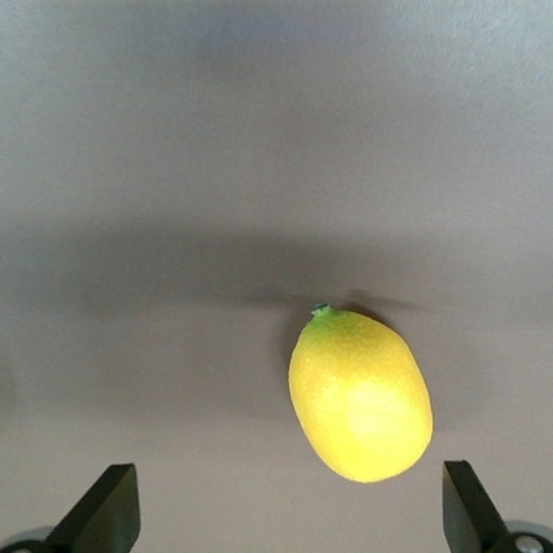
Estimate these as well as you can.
Along where the gripper points, the separation between its tips and the lemon is 0.053 meters.
Pointing the fingers straight at the lemon calls for a shift of 0.025 meters right and 0.005 meters up.
